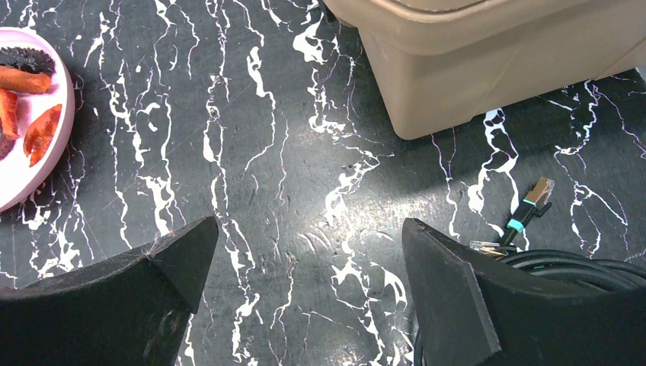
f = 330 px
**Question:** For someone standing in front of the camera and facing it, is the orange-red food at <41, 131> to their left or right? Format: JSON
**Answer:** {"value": "right"}

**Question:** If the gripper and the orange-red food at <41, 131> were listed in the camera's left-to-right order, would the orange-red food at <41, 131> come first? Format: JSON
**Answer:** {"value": "yes"}

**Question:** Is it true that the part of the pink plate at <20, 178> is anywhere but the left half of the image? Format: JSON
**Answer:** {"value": "no"}

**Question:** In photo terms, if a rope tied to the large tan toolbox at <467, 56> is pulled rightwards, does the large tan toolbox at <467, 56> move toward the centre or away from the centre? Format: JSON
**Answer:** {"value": "away from the centre"}

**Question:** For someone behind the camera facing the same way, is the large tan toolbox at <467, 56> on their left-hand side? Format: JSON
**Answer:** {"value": "no"}

